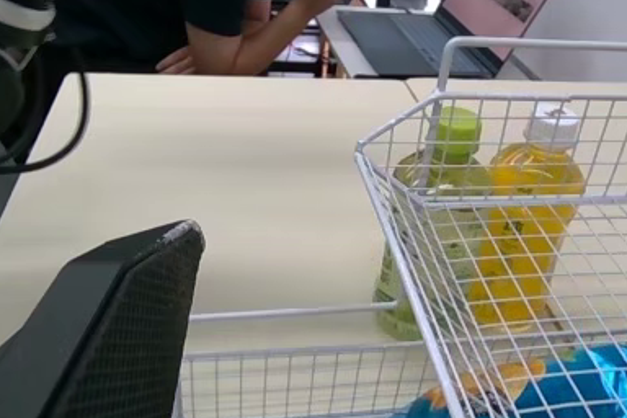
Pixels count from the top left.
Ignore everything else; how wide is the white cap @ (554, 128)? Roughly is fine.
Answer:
3 cm
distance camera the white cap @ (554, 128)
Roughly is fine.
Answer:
38 cm
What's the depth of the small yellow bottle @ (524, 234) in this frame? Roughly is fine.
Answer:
39 cm
